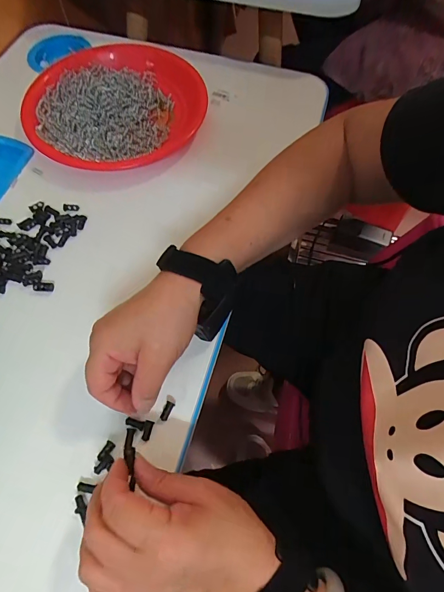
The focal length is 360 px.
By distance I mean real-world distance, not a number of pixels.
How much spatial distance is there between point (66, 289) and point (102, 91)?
27.3 cm

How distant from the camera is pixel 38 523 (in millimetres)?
278

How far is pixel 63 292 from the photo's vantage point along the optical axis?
369 mm

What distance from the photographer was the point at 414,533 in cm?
22.7

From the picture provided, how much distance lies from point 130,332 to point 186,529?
0.423ft

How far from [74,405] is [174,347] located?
12.5cm

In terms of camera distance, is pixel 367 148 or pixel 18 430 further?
pixel 367 148

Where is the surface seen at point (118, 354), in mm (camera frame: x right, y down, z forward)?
(-76, 42, 261)

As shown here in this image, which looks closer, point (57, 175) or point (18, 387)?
point (18, 387)

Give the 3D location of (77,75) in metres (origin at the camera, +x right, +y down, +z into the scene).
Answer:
(-0.200, -0.305, 0.498)

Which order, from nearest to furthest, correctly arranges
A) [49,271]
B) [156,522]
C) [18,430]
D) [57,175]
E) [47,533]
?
[156,522], [47,533], [18,430], [49,271], [57,175]

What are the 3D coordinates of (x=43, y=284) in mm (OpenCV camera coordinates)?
(-181, -12, 365)

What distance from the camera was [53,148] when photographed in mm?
421

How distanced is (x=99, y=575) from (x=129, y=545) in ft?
0.107

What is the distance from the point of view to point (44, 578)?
262 millimetres

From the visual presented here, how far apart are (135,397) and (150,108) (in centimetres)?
37.8

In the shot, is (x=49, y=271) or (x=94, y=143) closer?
(x=49, y=271)

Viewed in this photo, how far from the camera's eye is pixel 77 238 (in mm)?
396

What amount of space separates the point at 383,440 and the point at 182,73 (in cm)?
48.3

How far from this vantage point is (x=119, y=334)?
10.12 inches

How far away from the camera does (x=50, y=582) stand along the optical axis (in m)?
0.260

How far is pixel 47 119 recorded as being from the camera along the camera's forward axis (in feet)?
1.507

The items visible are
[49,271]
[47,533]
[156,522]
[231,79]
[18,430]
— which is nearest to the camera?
[156,522]
